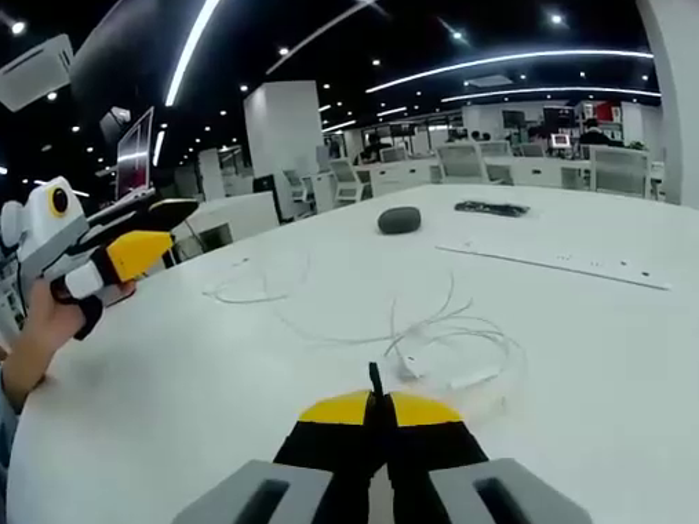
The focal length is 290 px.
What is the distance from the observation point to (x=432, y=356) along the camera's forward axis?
6.84 inches

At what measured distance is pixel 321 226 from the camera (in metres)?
0.605

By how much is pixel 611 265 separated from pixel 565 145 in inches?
172.60

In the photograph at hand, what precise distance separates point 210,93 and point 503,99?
5110 mm

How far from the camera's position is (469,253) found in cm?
32.9

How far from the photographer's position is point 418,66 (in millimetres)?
4103

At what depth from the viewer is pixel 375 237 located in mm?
458

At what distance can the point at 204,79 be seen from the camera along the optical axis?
3.368 metres

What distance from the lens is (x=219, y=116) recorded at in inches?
186.41

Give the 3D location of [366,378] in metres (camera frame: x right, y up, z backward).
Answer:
(0.009, -0.071, -0.168)

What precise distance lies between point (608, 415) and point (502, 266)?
0.669 ft

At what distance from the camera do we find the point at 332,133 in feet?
17.169

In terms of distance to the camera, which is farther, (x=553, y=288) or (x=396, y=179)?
(x=396, y=179)

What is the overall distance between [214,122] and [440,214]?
5742mm

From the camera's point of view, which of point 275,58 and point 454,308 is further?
point 275,58

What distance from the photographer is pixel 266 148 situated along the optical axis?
13.787ft

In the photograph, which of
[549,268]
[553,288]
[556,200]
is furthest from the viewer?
[556,200]

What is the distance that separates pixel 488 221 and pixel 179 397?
47.7cm

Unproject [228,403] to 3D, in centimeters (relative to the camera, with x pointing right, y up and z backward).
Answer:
(-8.0, -8.9, -16.0)

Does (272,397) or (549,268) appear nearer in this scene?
(272,397)

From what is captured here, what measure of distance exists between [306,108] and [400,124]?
69.43 inches

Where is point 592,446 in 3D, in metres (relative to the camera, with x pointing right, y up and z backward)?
(0.107, -0.085, -0.077)

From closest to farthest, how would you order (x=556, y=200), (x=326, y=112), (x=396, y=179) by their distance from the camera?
(x=556, y=200) → (x=396, y=179) → (x=326, y=112)
